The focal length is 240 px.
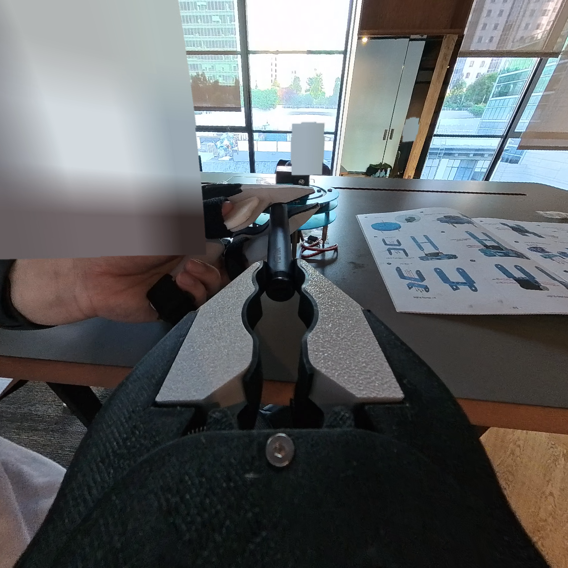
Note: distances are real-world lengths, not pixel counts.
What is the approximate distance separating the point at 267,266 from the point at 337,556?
0.374 ft

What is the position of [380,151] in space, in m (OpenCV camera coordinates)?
(1.107, -1.523, 2.741)

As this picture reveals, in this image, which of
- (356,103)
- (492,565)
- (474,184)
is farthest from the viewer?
(356,103)

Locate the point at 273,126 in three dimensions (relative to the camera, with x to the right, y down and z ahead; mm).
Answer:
(-147, -2142, 3234)

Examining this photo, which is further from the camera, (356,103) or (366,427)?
(356,103)

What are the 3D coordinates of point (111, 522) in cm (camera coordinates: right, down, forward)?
(-3.0, 4.1, 4.1)

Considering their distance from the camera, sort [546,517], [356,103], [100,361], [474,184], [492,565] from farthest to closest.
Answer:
[356,103]
[546,517]
[474,184]
[100,361]
[492,565]

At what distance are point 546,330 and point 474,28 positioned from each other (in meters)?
3.877

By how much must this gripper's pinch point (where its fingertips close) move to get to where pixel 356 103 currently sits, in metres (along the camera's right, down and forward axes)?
(0.769, -1.891, 2.364)

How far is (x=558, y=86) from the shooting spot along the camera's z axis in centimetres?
264.9

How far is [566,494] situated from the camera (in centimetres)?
100.8

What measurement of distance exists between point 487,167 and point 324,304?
4559mm

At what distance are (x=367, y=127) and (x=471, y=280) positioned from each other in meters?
3.004

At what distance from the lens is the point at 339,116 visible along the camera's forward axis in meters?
3.070

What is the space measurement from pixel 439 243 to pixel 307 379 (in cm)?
34.9

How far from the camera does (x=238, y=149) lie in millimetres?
3432

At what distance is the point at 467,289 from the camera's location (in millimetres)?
251

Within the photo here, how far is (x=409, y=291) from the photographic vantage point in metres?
0.256

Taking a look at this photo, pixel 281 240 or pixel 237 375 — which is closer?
pixel 237 375

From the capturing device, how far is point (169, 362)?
0.242ft

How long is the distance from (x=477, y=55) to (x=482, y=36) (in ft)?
0.516

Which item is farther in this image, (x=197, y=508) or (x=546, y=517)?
(x=546, y=517)

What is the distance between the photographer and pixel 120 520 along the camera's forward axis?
4.1 cm

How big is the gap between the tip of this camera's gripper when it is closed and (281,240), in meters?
0.016

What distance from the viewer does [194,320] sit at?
0.090m

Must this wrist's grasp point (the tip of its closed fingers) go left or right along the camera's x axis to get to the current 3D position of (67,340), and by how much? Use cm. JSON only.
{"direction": "left", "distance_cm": 17.7}

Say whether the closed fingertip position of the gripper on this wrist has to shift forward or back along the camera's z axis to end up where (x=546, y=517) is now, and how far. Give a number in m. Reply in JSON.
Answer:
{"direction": "forward", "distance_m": 0.786}
